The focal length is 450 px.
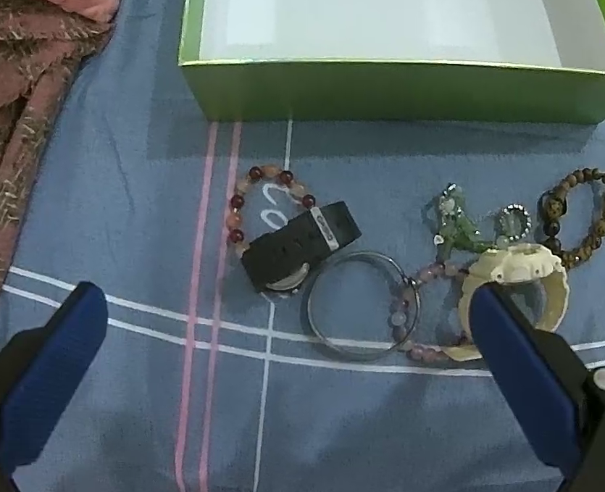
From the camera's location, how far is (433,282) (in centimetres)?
25.1

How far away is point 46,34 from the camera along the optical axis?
0.23 meters

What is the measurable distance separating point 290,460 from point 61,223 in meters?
0.20

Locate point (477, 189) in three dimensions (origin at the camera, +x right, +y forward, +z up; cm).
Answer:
(10.7, 25.7, 3.1)

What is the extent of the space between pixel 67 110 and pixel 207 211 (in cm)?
12.3

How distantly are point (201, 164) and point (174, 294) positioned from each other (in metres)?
0.08

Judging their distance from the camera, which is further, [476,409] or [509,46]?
[509,46]

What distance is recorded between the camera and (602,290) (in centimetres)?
25.0

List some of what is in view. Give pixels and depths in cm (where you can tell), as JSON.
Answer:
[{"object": "red bead bracelet", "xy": [239, 205]}, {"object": "black watch", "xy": [297, 248], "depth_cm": 19.3}, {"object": "metal bangle", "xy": [359, 306]}, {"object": "green box", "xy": [402, 93], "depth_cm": 22.1}, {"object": "pink bead bracelet", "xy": [406, 314]}]

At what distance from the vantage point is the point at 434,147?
25.9 centimetres

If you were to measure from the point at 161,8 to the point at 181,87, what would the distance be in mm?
68

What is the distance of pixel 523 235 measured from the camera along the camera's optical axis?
0.25 meters

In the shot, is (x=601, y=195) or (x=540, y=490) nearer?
(x=540, y=490)

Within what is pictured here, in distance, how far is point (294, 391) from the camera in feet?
0.80

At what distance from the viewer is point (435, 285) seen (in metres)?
0.25

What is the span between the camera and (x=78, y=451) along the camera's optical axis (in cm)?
23.7

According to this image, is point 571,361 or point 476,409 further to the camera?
point 476,409

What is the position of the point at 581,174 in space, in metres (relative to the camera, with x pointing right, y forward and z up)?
(0.186, 0.253, 0.039)
